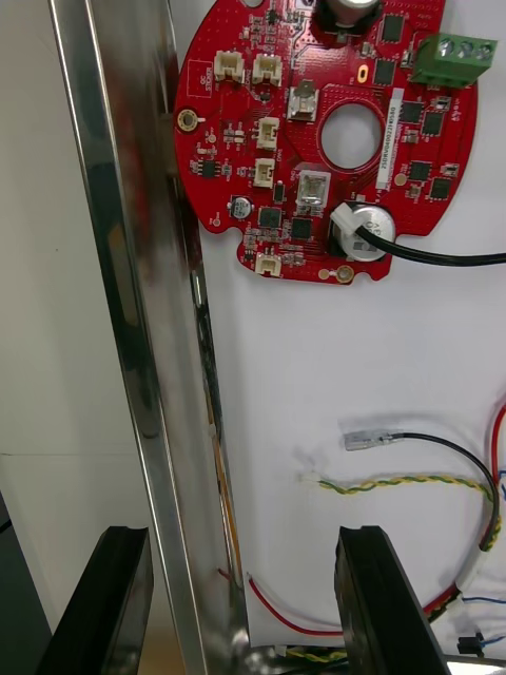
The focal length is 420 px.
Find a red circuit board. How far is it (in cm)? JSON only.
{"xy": [326, 136], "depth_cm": 12.9}
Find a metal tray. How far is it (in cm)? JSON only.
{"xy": [117, 264], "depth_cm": 12.3}
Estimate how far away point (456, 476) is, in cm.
16.2
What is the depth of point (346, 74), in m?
0.118
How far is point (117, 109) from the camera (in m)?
0.113
